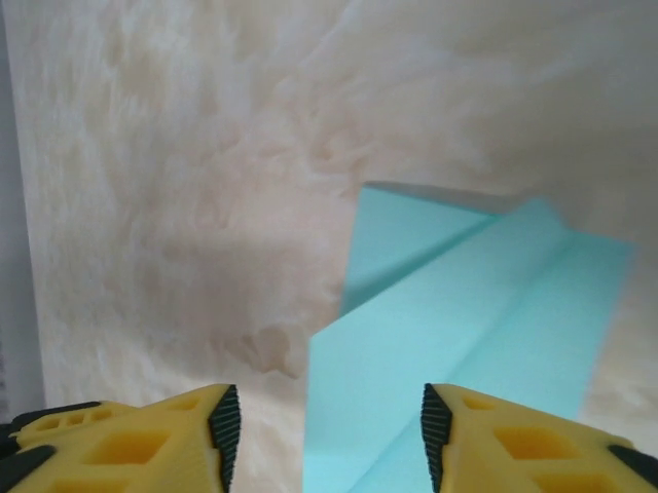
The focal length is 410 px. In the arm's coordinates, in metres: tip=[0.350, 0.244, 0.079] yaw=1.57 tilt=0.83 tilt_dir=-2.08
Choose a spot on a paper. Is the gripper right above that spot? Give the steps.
Paper: at (416, 333)
Spot straight below the gripper: (459, 339)
Gap right in the picture ~ -0.016 m
Gap up in the picture ~ 0.000 m
Picture right, in the arm's axes = (cos(yaw), sin(yaw)) = (cos(1.57), sin(1.57)) = (0.001, 1.000)
Picture up, in the arm's axes = (-sin(yaw), cos(yaw)) = (-1.000, 0.001)
Move = gap right * picture right + gap up * picture up = -0.016 * (0.001, 1.000) + 0.000 * (-1.000, 0.001) = (0.000, -0.016) m
Target = tip + move = (0.350, 0.244) + (0.000, -0.016) = (0.350, 0.228) m
Length of the move = sqrt(0.000**2 + (-0.016)**2) = 0.016 m
Lined up (within 0.02 m)? 0.016 < 0.02, so yes
